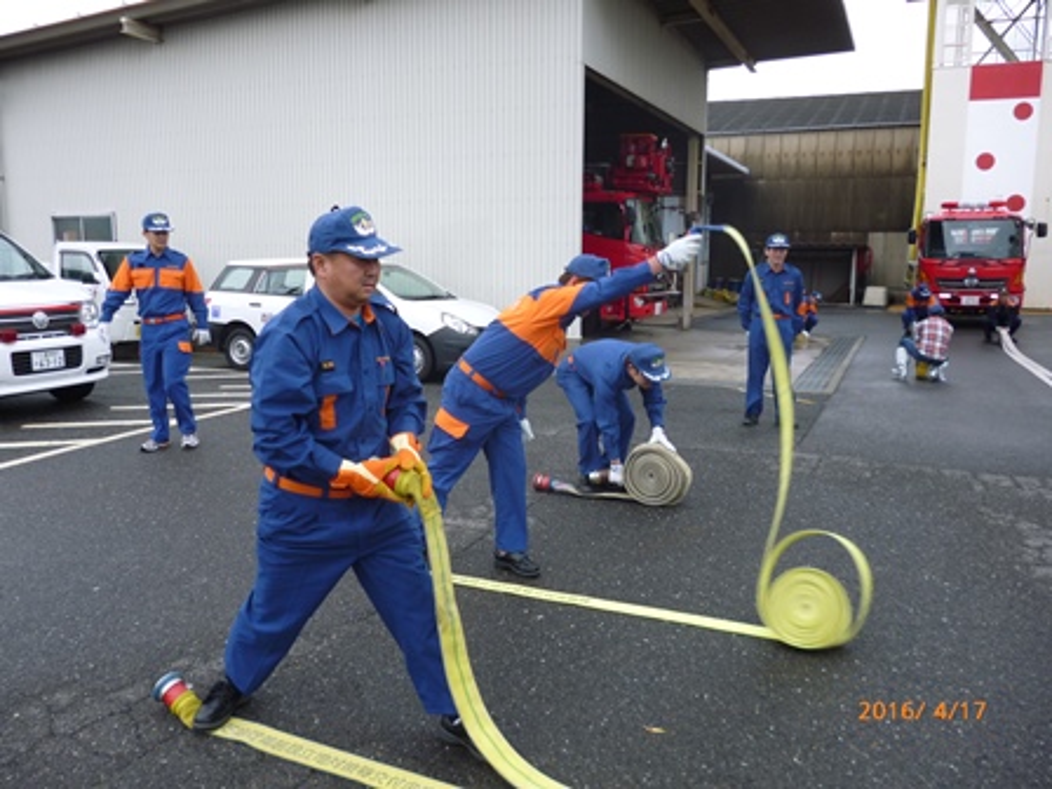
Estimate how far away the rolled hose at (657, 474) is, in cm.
519.0
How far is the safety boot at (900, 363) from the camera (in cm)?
1087.0
